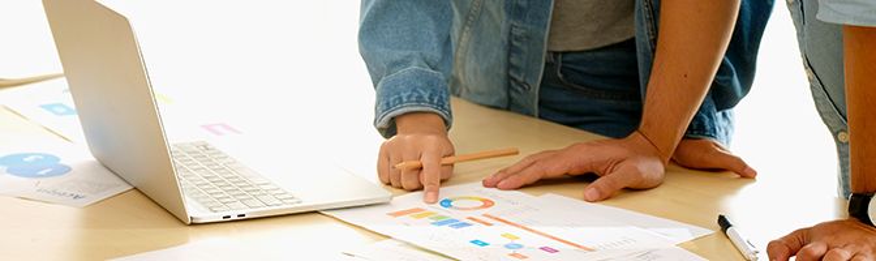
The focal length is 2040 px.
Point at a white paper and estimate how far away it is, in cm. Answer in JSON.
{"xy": [631, 218], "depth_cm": 201.4}
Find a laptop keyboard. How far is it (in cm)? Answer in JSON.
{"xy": [223, 180], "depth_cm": 206.5}
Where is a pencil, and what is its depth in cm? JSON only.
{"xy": [460, 158], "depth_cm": 214.5}
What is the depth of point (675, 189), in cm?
213.3
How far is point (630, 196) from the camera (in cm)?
210.9
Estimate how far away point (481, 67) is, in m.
2.452
